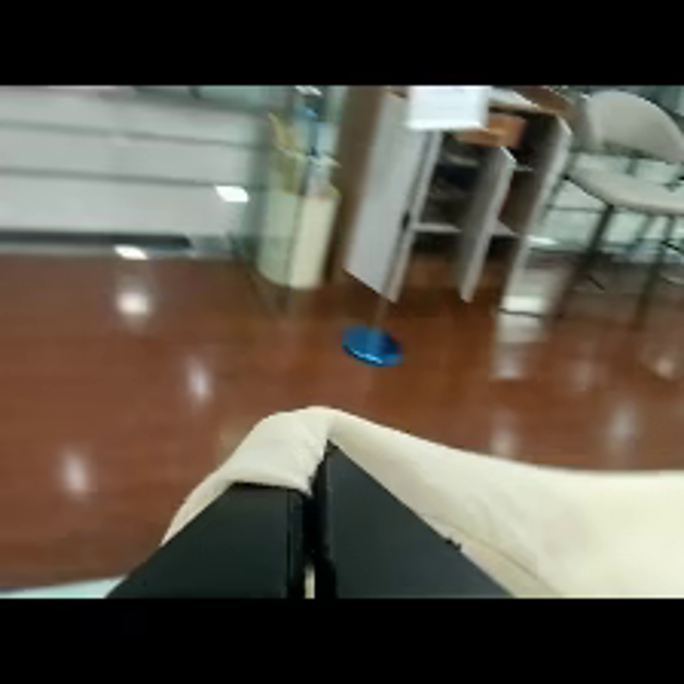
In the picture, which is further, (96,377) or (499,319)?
(499,319)

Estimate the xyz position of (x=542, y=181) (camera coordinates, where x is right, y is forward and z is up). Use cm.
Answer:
(76.2, 249.8, 58.8)

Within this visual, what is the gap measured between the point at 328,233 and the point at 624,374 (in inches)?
44.29

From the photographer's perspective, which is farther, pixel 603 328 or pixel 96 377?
pixel 603 328

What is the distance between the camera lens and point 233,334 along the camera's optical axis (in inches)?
88.47

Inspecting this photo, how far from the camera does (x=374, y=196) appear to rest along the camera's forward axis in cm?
234.0

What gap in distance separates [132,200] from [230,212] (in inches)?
13.62

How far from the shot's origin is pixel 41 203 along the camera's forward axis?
2419 millimetres

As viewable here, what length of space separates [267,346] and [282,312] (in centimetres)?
22.3

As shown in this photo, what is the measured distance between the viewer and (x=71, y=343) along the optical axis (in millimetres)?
2042

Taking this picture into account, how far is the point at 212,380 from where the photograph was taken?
202.3 centimetres

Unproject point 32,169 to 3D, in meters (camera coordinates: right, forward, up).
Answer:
(-0.919, 2.353, 0.594)

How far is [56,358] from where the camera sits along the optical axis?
6.455 ft

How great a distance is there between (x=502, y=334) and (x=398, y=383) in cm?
59.0

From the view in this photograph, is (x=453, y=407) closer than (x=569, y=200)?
Yes

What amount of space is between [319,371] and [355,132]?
782 millimetres

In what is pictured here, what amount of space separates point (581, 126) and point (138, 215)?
1554 mm

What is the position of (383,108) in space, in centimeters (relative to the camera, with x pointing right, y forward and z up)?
(19.5, 220.2, 73.9)

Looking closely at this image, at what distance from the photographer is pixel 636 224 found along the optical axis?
3.246 m

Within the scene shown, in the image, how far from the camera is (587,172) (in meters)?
2.636

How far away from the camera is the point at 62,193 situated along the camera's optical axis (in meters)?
2.427
